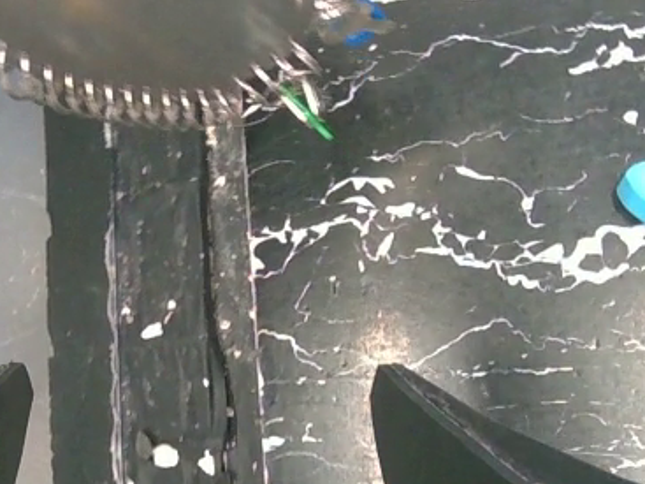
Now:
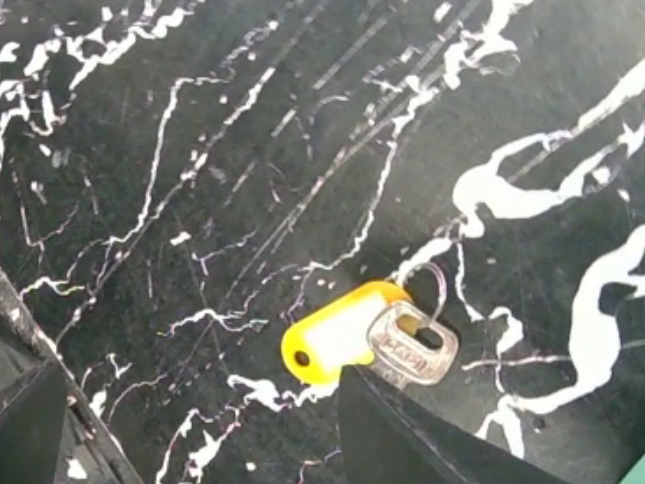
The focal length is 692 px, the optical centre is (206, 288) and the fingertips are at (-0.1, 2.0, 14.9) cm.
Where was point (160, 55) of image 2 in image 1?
[501, 293]
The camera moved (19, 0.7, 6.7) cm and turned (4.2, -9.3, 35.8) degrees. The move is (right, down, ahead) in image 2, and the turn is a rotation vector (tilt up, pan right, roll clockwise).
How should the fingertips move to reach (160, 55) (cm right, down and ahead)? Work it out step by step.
Same point in image 1: (501, 293)
Lens distortion: small
Corrected for the turn = (501, 293) rotated by (-4.2, 9.3, -35.8) degrees = (592, 120)
Disparity in x = 592 - 160 = 432 px
Pixels from centre = 592 - 206 = 386 px
Depth = (focal length * move right - pixels from centre * move ahead) / disparity = (692 * 19 - 386 * 6.7) / 432 = (13148 - 2586.2) / 432 = 10561.8 / 432 = 24.4 cm
Right of the camera = (x - centre x) * depth / focal length = (160 - 206) * 24.4 / 692 = -1.6 cm
Down from the camera = (y - centre y) * depth / focal length = (55 - 288) * 24.4 / 692 = -8.2 cm
From the fingertips = (right, down, depth) - fingertips = (-1.6, -8.2, 24.4) - (-0.1, 2.0, 14.9) = (-1.5, -10.2, 9.5) cm
If I closed now, would that point be between the fingertips? no
